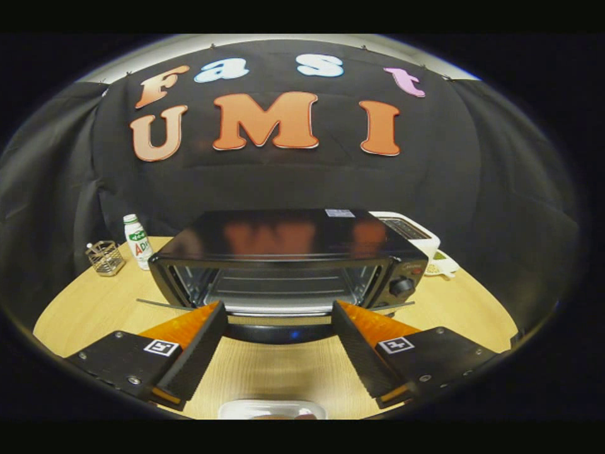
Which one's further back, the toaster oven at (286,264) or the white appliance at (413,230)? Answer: the white appliance
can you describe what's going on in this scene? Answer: a two-fingered gripper is facing a black toaster oven with its door open on a light wooden table. there's a bottle and a small wire holder to the left, and a white item behind the oven on the right. a black curtain hangs behind it all with big colourful letters on it.
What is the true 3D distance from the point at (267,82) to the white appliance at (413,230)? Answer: 70 centimetres
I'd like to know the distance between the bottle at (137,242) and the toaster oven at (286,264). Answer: 45 centimetres
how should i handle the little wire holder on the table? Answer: grip it gently by its sides and keep it upright so nothing inside falls out.
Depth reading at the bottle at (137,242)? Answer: 41 centimetres
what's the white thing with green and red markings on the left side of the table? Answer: a bottle
